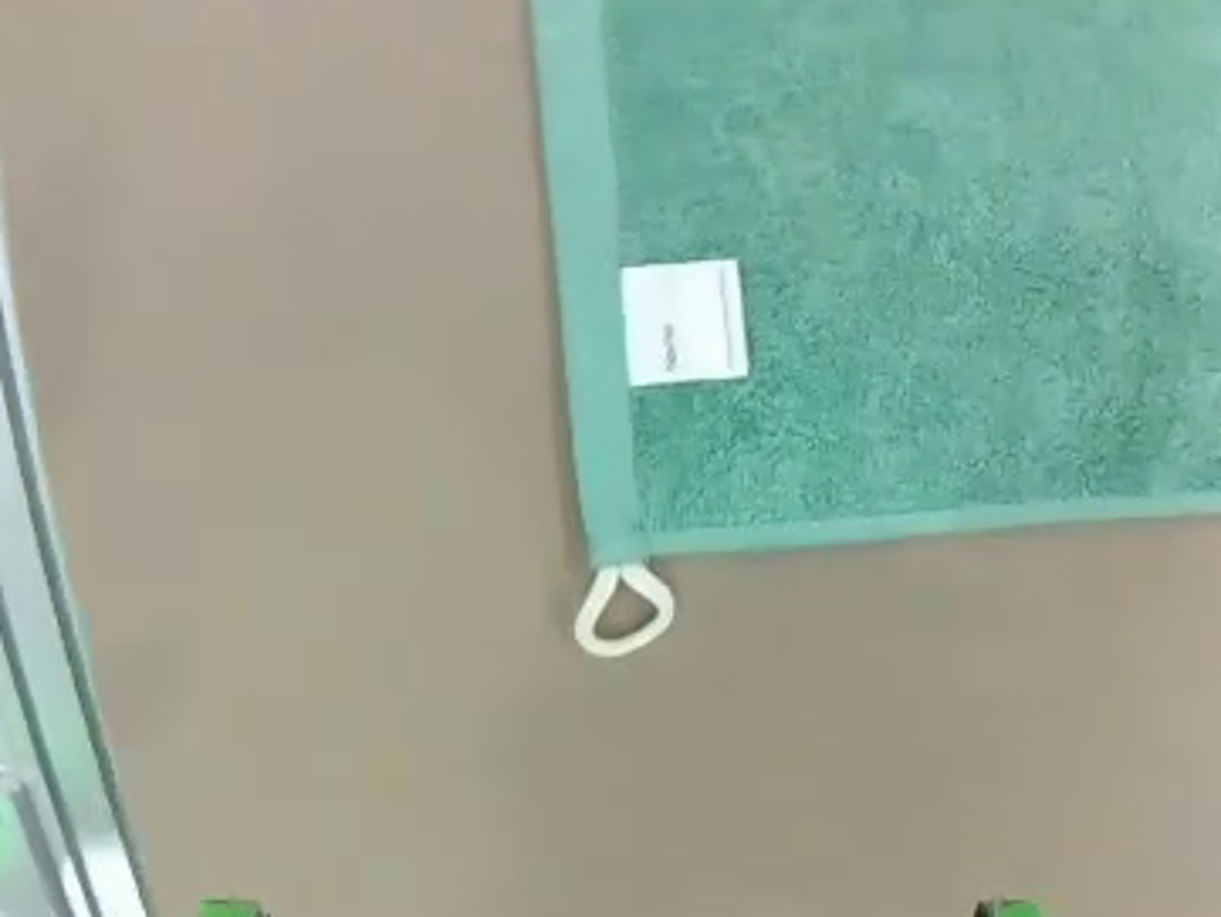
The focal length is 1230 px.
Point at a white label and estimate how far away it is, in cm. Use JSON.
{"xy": [681, 312], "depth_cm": 32.0}
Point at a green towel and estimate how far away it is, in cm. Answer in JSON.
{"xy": [1107, 113], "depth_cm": 29.8}
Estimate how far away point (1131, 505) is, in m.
0.344
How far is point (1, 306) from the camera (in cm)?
44.8
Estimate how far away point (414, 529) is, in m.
0.344
